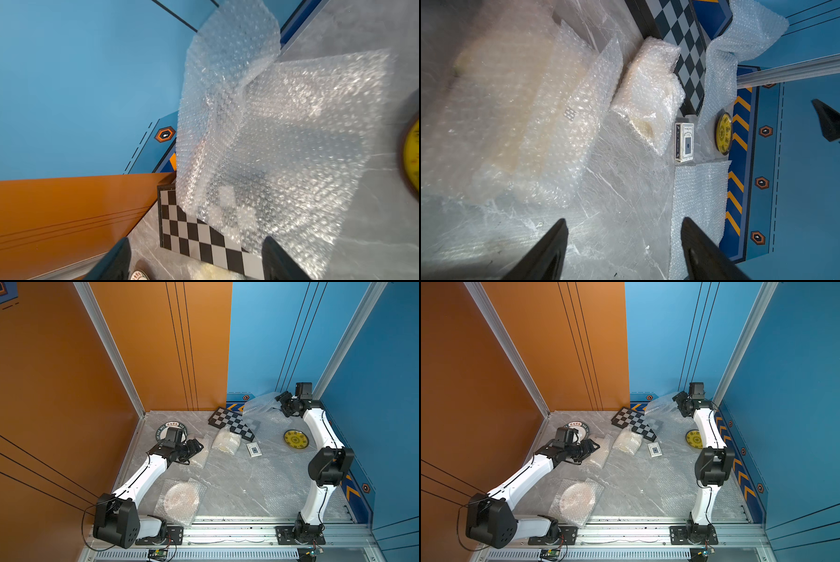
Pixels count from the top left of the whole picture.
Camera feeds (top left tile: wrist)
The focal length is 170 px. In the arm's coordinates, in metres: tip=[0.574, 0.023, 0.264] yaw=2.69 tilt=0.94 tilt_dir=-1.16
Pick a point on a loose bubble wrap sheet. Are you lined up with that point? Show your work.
Loose bubble wrap sheet: at (262, 130)
Where the gripper would land if lowered straight down: (315, 195)
Gap right in the image ≈ -0.080 m
Gap up in the image ≈ 0.105 m
Image right, in the arm's axes = (cos(yaw), sin(yaw)) = (cos(2.69), sin(2.69)) = (-0.900, 0.436)
Image up, in the arm's axes = (-sin(yaw), cos(yaw)) = (-0.436, -0.900)
Move = gap right · image right + gap up · image up = -0.080 · (-0.900, 0.436) + 0.105 · (-0.436, -0.900) = (0.026, -0.129) m
Goal = tip + move = (0.574, 0.023) + (0.026, -0.129) = (0.600, -0.106) m
Distance to move = √(0.026² + (-0.129)²) = 0.132 m
Lined up (within 0.02 m)? 0.132 ≥ 0.02, so no
